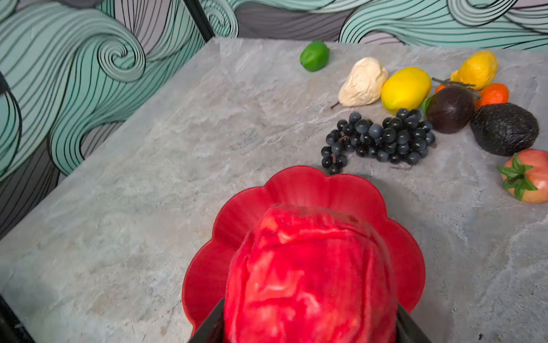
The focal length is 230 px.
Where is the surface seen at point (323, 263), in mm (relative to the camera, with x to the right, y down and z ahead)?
(15, 25, 68)

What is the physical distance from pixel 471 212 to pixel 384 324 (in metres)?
0.297

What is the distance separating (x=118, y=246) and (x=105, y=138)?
369 mm

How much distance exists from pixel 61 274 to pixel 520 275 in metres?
0.628

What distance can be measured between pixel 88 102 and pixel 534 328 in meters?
0.859

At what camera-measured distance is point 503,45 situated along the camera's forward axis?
1.328 ft

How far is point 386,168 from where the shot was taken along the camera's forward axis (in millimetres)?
338

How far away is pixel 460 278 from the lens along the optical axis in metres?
0.232

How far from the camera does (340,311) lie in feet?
0.197

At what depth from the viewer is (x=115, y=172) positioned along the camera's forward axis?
53.2 cm

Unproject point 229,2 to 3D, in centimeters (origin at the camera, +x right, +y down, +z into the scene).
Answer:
(-12.1, -44.9, 70.5)

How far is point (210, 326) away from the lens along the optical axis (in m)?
0.069

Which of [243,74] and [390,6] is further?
[243,74]

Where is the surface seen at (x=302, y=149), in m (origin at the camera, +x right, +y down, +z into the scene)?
(0.053, -0.036, 0.410)

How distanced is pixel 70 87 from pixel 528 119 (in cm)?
84.1

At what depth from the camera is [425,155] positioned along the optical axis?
1.038 feet

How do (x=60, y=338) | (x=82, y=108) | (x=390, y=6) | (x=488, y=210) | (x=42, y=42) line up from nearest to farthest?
(x=488, y=210)
(x=60, y=338)
(x=390, y=6)
(x=42, y=42)
(x=82, y=108)

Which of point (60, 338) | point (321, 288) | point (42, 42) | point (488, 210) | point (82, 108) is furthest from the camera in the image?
point (82, 108)

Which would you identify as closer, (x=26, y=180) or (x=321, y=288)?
(x=321, y=288)

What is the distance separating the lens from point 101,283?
1.246 feet

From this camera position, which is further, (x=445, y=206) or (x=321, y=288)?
(x=445, y=206)

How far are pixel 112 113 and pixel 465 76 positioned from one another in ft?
2.586

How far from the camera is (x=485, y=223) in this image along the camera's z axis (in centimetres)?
25.3
